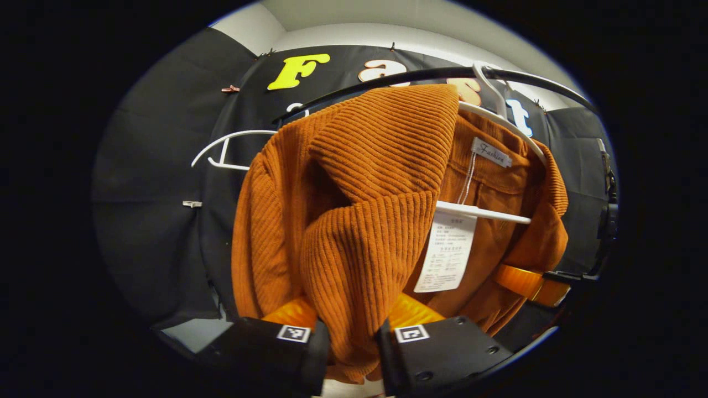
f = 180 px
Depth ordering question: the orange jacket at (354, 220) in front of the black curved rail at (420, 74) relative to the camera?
yes
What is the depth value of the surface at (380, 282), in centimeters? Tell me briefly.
The estimated depth of the surface at (380, 282) from the camera is 7.5 cm.
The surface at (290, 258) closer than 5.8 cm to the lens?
no
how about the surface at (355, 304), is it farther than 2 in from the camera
yes
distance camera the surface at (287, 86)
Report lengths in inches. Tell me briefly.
In camera coordinates, the surface at (287, 86) has a depth of 26.8 in.
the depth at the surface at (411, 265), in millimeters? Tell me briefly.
The estimated depth of the surface at (411, 265) from the camera is 81 mm.
